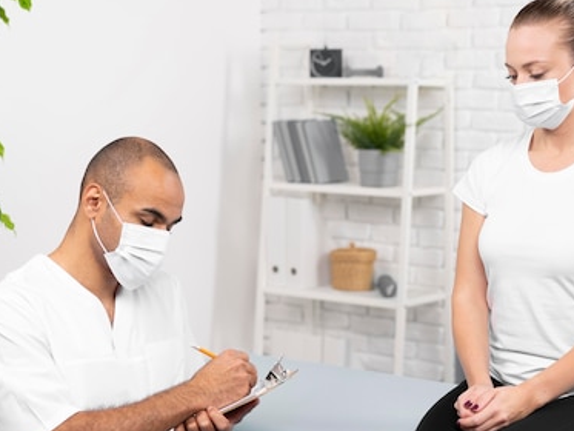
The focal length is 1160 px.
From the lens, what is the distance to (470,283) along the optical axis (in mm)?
2118

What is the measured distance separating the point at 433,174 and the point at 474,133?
0.21 metres

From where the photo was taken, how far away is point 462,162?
3613mm

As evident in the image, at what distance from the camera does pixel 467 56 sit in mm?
3567

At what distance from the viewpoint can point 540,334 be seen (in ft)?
6.55

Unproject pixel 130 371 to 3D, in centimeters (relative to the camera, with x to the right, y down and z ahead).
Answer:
(-25, 25, 186)

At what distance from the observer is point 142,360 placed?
1888 mm

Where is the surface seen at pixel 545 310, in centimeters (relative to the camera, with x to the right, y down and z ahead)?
(45, 16, 199)

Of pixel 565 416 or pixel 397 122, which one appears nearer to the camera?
pixel 565 416

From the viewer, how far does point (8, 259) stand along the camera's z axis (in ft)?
10.5

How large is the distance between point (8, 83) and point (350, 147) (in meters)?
1.19

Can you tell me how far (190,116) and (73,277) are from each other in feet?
6.44

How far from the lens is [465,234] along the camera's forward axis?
6.98 ft

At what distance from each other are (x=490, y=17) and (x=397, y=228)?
75 centimetres

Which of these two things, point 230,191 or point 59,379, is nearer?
point 59,379

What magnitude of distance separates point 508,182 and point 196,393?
684 mm

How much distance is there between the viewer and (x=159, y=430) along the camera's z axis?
1.74m

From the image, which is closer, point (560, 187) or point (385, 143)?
point (560, 187)

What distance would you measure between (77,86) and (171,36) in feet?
1.43

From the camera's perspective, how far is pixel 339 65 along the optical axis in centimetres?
376

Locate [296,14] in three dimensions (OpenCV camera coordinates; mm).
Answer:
(32, -684, 3970)
